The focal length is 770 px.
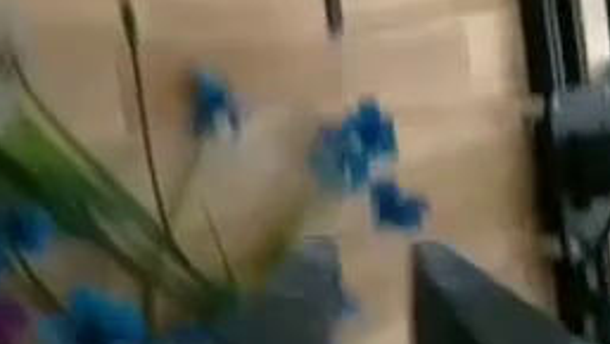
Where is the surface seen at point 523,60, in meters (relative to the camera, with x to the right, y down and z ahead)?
(0.167, -0.086, 0.583)

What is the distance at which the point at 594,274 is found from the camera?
0.601m

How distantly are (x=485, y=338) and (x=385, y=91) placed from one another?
1.249ft

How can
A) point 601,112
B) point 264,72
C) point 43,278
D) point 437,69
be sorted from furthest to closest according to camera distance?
point 601,112 → point 437,69 → point 264,72 → point 43,278

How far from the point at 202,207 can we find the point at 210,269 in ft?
0.094

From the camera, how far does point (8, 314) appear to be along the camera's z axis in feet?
0.917

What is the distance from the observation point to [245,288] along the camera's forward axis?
376 millimetres

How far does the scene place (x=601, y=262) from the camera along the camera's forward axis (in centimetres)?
60.6

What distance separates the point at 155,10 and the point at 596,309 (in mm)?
435

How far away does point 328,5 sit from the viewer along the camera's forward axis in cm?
41.6

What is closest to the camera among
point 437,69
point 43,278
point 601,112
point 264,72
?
point 43,278

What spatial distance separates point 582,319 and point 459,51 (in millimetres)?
249

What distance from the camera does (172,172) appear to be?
34.5 centimetres

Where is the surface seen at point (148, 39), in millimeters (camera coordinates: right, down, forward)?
(-69, -59, 338)

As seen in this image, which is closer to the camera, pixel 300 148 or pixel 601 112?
pixel 300 148

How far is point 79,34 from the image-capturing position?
0.311 metres

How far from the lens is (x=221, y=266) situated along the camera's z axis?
364 millimetres

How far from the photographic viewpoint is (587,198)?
589 mm

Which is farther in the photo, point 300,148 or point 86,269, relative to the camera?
point 300,148

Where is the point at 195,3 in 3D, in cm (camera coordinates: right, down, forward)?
(-5.1, -8.0, 36.1)

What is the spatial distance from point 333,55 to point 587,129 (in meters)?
0.264

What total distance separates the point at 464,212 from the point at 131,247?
0.257 meters
